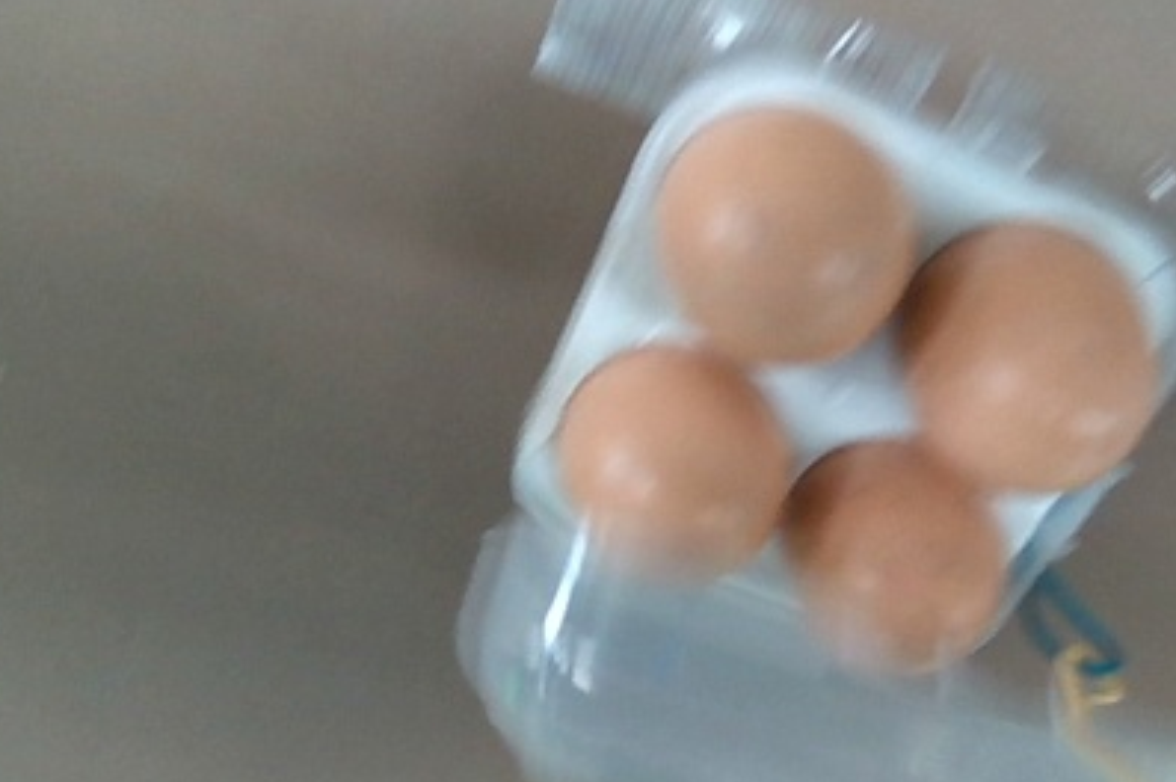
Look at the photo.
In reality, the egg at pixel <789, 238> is 40 millimetres wide.
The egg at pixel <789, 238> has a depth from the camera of 173 millimetres.
